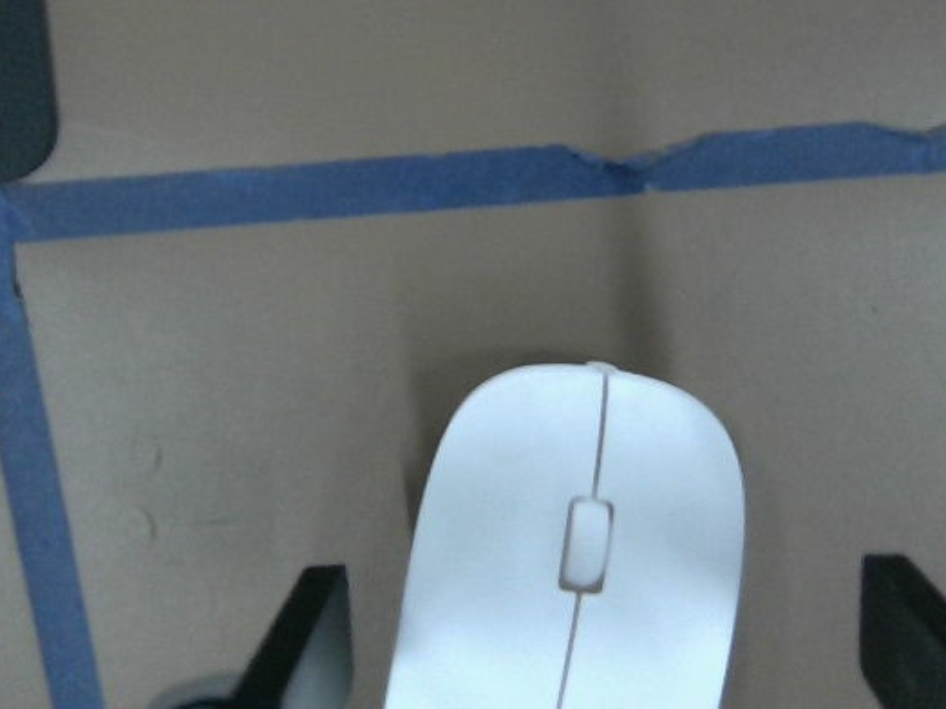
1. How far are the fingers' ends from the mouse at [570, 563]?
approximately 0.026 metres
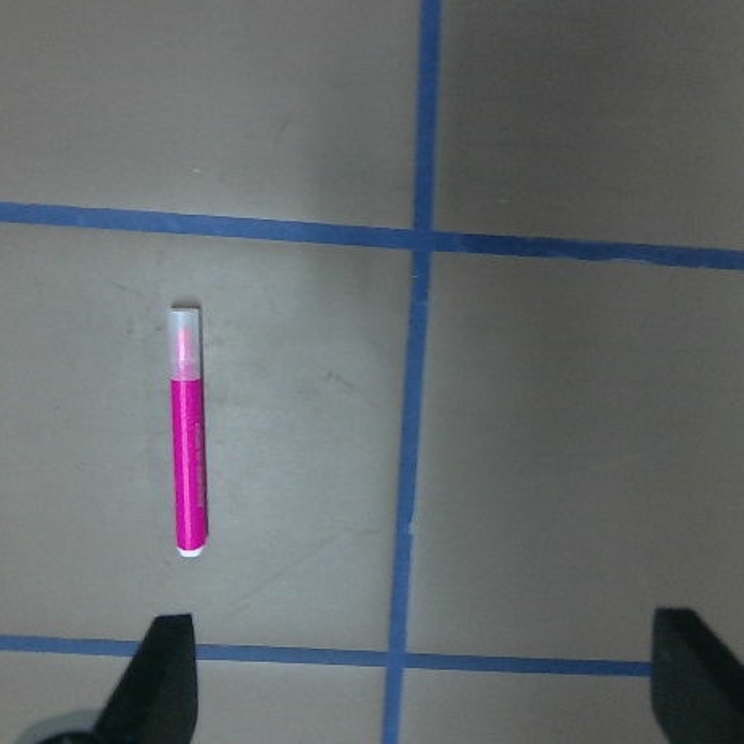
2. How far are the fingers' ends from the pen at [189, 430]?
approximately 0.257 metres
